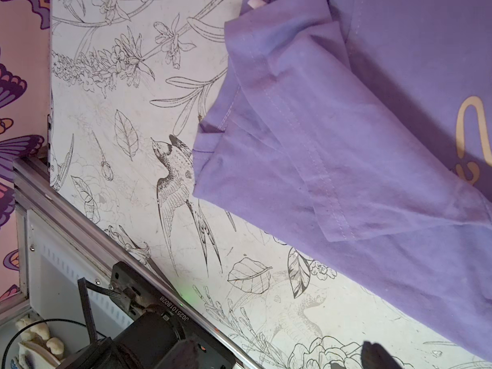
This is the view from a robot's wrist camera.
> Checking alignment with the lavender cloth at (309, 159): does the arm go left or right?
right
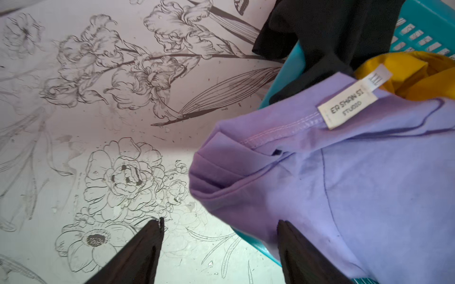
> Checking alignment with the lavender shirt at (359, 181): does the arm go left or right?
right
